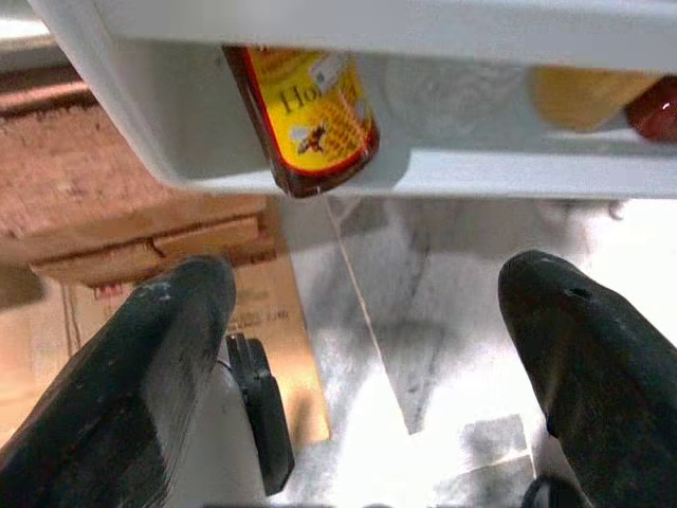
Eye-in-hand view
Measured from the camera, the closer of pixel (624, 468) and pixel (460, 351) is pixel (624, 468).
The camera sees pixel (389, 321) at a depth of 566 mm.
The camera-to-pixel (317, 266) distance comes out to 562 mm.
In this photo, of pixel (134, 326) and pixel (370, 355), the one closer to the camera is pixel (134, 326).
